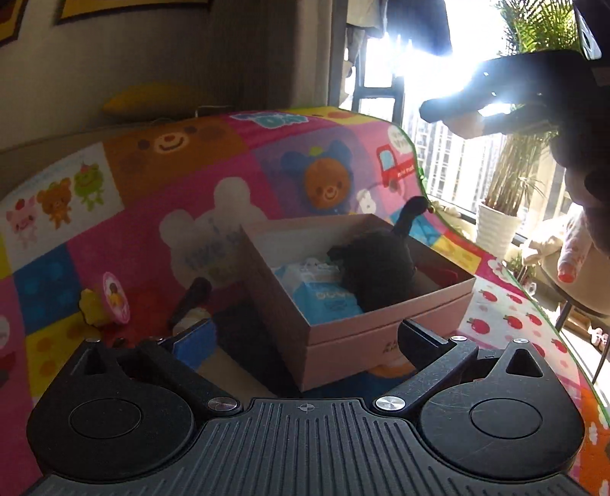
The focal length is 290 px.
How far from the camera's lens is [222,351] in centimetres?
23.7

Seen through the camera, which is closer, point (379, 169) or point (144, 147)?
point (144, 147)

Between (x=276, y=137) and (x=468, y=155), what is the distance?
6.560 feet

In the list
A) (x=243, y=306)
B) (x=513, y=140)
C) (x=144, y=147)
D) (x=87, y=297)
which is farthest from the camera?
(x=513, y=140)

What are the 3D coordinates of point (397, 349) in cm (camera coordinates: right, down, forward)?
(8.1, 8.6, 23.4)

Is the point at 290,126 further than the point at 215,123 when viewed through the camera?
Yes

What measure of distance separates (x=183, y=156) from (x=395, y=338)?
33.9cm

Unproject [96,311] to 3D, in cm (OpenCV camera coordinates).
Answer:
(-20.1, 5.7, 21.7)

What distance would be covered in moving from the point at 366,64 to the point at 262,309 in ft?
10.39

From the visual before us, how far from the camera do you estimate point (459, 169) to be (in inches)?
77.44

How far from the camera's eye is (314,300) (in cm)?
25.1

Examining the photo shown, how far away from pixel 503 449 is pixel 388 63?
2997mm

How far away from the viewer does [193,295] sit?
277 mm

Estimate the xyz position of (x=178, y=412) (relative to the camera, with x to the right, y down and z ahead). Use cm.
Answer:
(-3.0, 3.8, 5.5)

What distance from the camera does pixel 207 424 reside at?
5.3 centimetres

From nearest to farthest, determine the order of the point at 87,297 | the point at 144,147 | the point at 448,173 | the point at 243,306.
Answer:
the point at 87,297 < the point at 243,306 < the point at 144,147 < the point at 448,173

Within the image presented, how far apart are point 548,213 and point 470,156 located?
2.832ft

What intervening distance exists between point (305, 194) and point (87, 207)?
1.028 ft

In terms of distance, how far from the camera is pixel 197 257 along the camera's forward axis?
0.34 m

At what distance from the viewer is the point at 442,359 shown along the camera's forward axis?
0.265 ft

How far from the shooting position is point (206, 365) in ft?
0.72

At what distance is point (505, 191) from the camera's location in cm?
140.5
